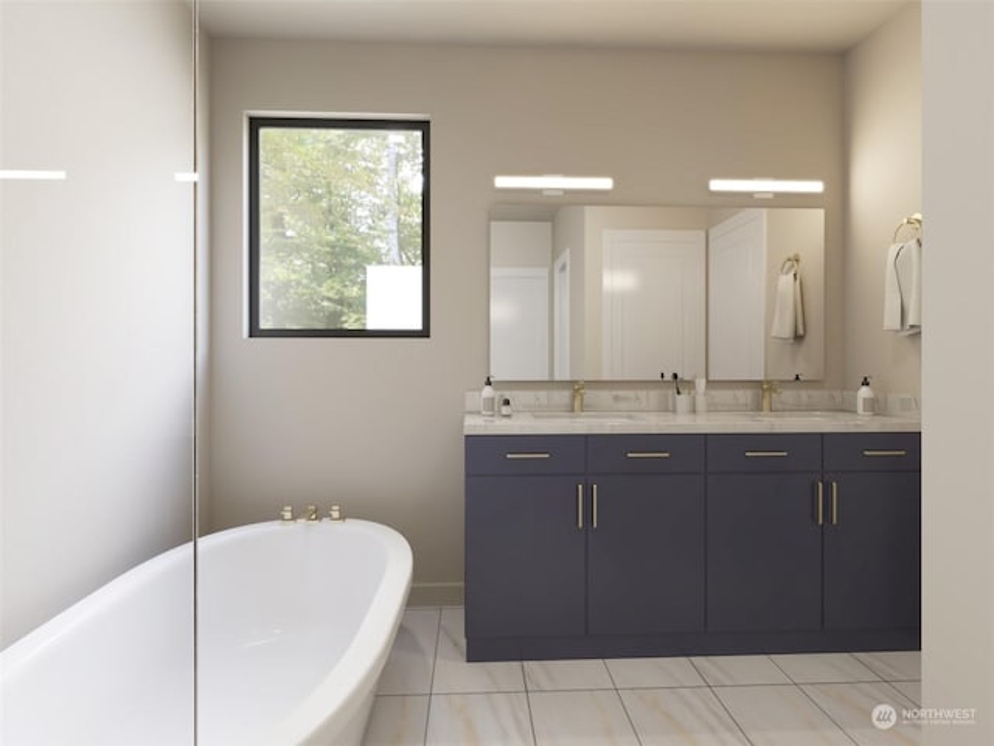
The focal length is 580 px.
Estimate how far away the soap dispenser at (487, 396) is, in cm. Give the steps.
Edge pixels: (488, 375), (487, 416)
True size ≈ 18.6 cm
Size in pixels = √((488 - 487)² + (416 - 375)²) = 41 px
Distance = focal length · true size / size in pixels = 580 · 18.6 / 41 = 263.1 cm
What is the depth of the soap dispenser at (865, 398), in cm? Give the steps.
Edge pixels: (865, 376), (865, 415)
True size ≈ 17.8 cm
Size in pixels = 415 - 376 = 39 px
Distance = focal length · true size / size in pixels = 580 · 17.8 / 39 = 264.7 cm
